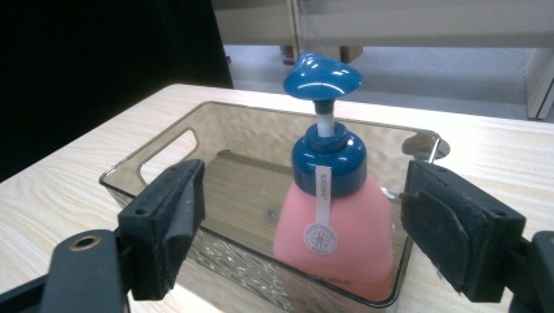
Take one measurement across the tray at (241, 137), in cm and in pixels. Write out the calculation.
Real span ≈ 18.0 cm
Opposite edges: (252, 293), (276, 110)
Apparent span = √((276 − 252)² + (293 − 110)²) = 185 px
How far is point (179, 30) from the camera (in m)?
1.24
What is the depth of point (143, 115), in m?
0.54
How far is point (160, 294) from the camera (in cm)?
7.0
